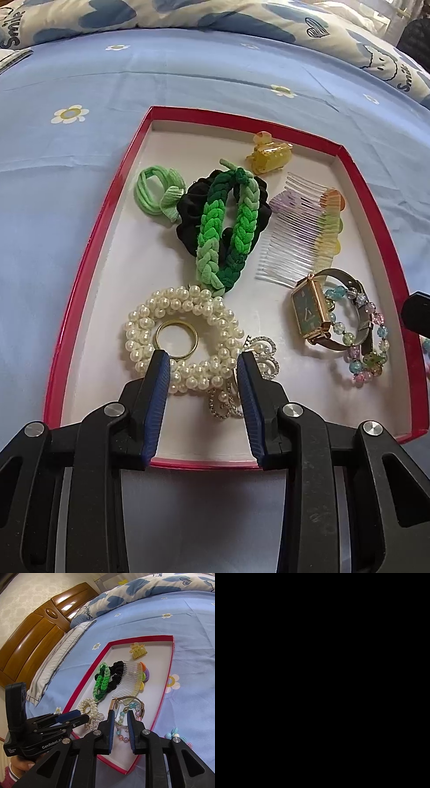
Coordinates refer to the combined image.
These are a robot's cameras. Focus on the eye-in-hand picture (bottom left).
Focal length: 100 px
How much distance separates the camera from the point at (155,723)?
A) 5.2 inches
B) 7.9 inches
A
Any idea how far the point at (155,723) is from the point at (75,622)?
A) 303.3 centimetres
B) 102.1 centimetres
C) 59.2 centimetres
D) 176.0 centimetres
B
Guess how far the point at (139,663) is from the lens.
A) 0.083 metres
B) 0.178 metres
B
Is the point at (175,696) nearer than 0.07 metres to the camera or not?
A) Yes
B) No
B
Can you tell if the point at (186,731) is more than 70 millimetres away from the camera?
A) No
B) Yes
B
